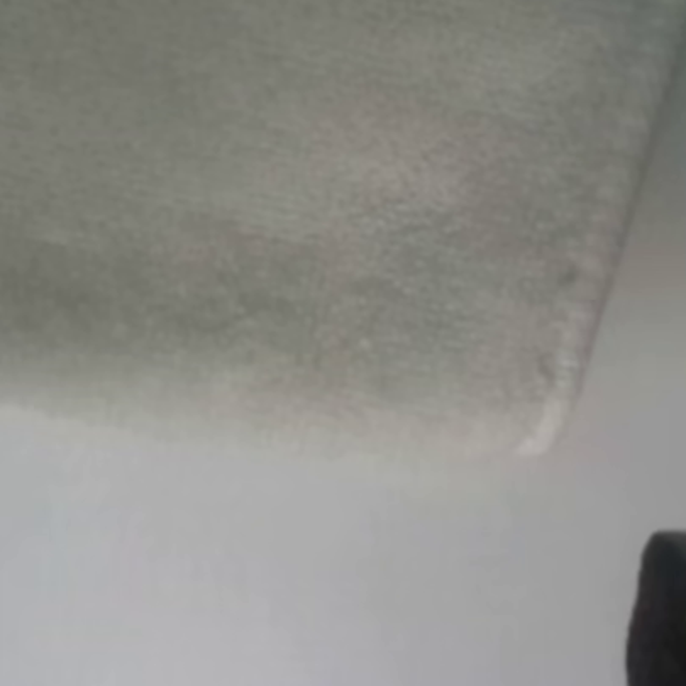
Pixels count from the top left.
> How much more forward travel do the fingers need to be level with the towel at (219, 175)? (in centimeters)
About 4 cm.
